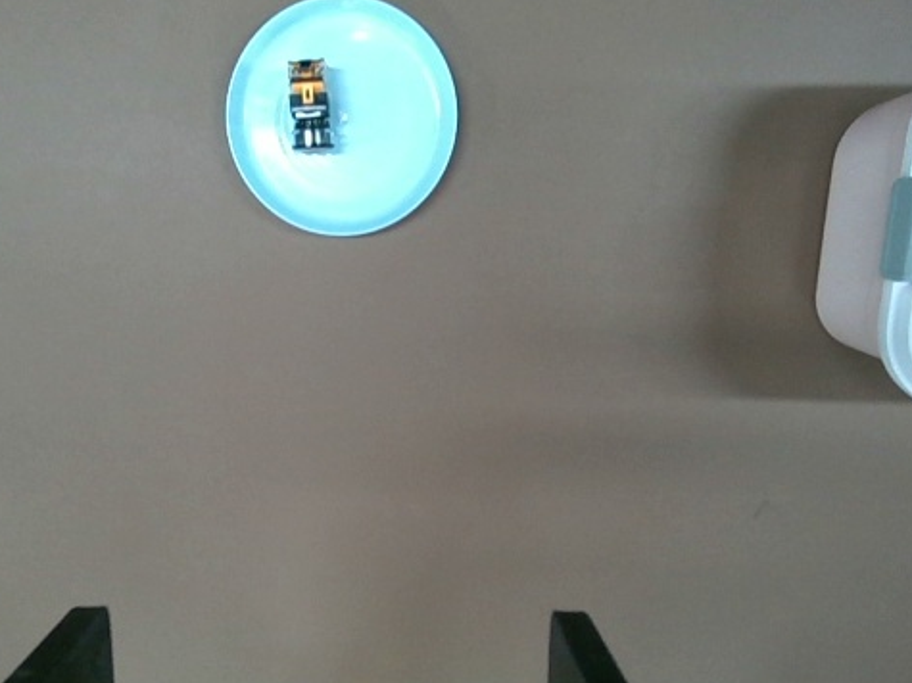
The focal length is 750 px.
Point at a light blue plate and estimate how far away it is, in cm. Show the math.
Position in the image: (390, 75)
Edges: (227, 115), (456, 115)
Size in the image = 456 - 227 = 229 px
Physical size ≈ 18.3 cm
Distance = focal length * physical size / size in the image = 750 * 18.3 / 229 = 59.9 cm
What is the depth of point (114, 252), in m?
0.639
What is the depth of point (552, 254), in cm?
62.5
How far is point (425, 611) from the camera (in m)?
0.697
